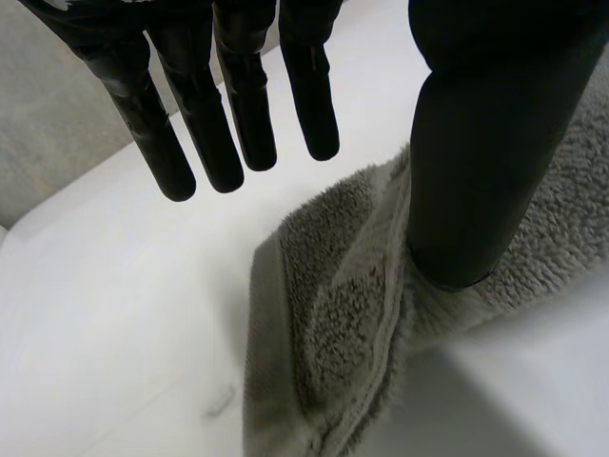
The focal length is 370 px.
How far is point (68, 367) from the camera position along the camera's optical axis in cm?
26.6

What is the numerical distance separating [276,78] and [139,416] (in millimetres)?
448

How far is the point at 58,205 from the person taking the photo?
1.821 ft

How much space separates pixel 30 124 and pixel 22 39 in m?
0.116

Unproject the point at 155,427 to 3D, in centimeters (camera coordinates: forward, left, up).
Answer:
(20.2, 8.2, -10.7)

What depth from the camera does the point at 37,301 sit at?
356 millimetres

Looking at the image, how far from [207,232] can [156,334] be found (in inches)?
3.73

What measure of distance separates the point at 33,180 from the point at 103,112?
156mm

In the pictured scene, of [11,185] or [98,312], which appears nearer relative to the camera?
[98,312]

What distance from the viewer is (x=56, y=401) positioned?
25.0cm

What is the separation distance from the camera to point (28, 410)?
0.256 metres

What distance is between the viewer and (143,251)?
0.334 meters

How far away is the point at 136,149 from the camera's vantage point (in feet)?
1.898

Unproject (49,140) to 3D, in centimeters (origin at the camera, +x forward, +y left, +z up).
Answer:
(58.0, 40.2, 14.3)

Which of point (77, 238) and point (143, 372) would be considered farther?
point (77, 238)

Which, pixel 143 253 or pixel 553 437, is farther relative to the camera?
pixel 143 253

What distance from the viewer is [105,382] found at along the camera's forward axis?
24.0 centimetres

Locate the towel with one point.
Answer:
[333, 315]
